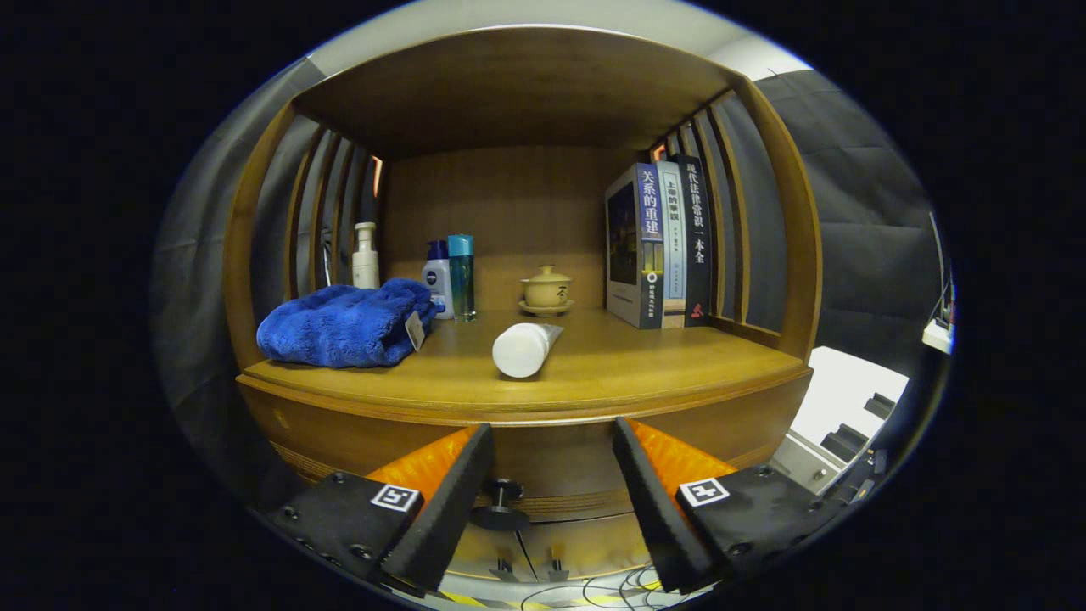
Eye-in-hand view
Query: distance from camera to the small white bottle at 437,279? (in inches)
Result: 16.5 in
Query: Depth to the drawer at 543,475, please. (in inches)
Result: 5.9 in
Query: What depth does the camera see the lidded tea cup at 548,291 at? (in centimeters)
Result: 42.8 cm
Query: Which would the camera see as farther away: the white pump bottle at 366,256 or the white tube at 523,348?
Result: the white pump bottle
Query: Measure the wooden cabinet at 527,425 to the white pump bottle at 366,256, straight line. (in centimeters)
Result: 41.6 cm
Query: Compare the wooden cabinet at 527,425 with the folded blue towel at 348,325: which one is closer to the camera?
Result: the wooden cabinet
